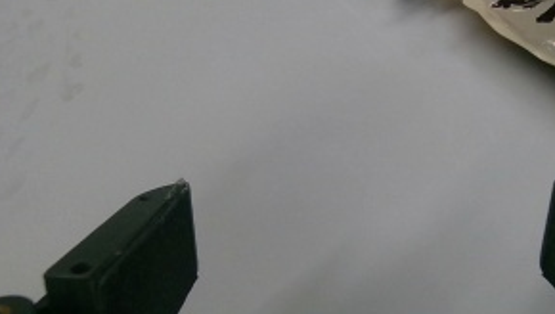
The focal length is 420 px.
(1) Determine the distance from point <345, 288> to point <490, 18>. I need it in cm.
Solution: My estimate is 12.4 centimetres.
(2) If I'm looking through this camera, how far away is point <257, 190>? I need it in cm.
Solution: The depth is 16.0 centimetres.
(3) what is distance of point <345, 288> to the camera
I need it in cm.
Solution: Around 13.0 centimetres.
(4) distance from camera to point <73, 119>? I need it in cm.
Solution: 21.0 centimetres, roughly.
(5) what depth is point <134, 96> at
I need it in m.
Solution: Roughly 0.208 metres.
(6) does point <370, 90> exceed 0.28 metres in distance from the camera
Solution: no
